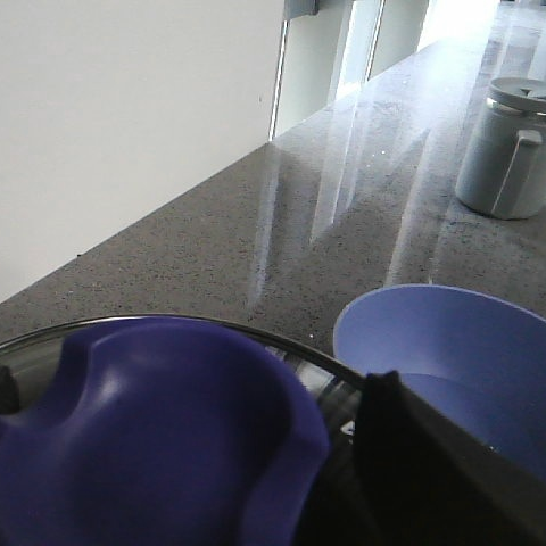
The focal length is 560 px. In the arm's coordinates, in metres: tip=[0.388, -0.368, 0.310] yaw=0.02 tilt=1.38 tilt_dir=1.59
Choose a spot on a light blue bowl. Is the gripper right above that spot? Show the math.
Light blue bowl: at (471, 352)
Going straight down, the gripper lands at: (190, 409)
Error right in the picture ≈ 0.185 m
Error up in the picture ≈ 0.193 m
Picture right, in the arm's axes = (cos(yaw), sin(yaw)) = (cos(0.02), sin(0.02)) = (1.000, 0.020)
Picture up, in the arm's axes = (-sin(yaw), cos(yaw)) = (-0.020, 1.000)
Move = error right × picture right + error up × picture up = 0.185 × (1.000, 0.020) + 0.193 × (-0.020, 1.000) = (0.181, 0.197) m
Target = tip + move = (0.388, -0.368) + (0.181, 0.197) = (0.569, -0.171) m
Distance to move = √(0.181² + 0.197²) = 0.268 m
Lined up (within 0.02 m)? 0.268 ≥ 0.02, so no
